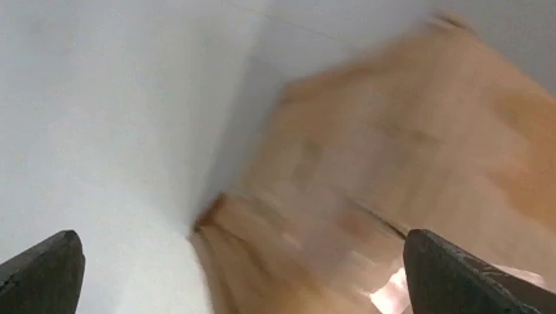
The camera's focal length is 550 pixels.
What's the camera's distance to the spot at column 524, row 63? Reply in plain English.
In camera coordinates, the spot at column 524, row 63 has a depth of 15.9 in.
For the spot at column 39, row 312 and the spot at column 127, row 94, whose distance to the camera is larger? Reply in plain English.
In this photo, of the spot at column 39, row 312 and the spot at column 127, row 94, the more distant one is the spot at column 127, row 94.
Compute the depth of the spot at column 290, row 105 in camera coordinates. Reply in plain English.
Along the camera's viewing axis, the spot at column 290, row 105 is 14.5 in out.
